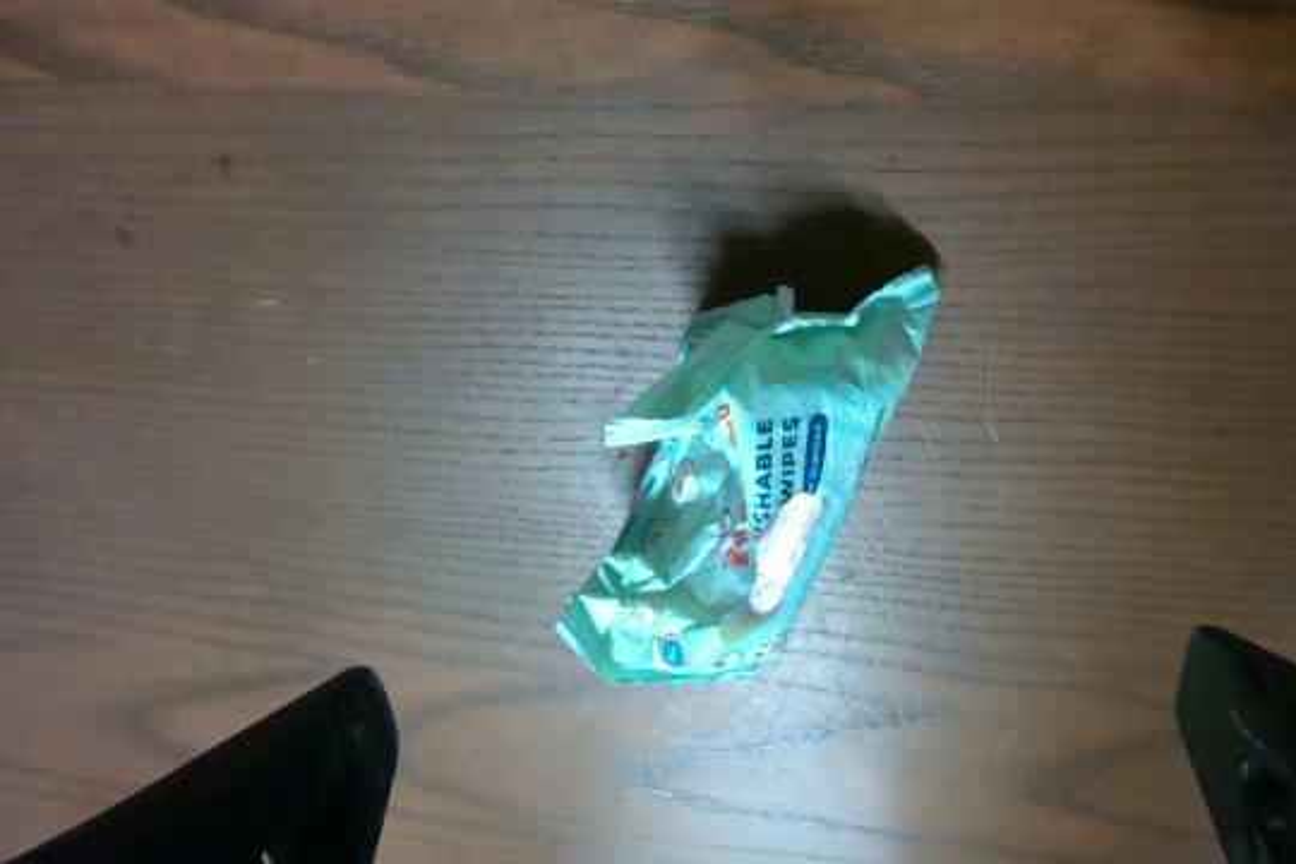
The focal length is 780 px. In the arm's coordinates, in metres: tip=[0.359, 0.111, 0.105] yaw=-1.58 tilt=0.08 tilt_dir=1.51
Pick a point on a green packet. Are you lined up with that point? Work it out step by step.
Green packet: at (764, 411)
Where the gripper would land: (790, 459)
Offset right in the image ≈ -0.005 m
Offset up in the image ≈ 0.010 m
Image right, in the arm's axes = (cos(yaw), sin(yaw)) = (cos(-1.58), sin(-1.58)) = (-0.009, -1.000)
Image up, in the arm's axes = (-sin(yaw), cos(yaw)) = (1.000, -0.009)
Move = offset right * image right + offset up * image up = -0.005 * (-0.009, -1.000) + 0.010 * (1.000, -0.009) = (0.010, 0.005) m
Target = tip + move = (0.359, 0.111) + (0.010, 0.005) = (0.369, 0.116) m
Length of the move = sqrt(0.010^2 + 0.005^2) = 0.011 m
Lined up (within 0.02 m)? 0.011 < 0.02, so yes
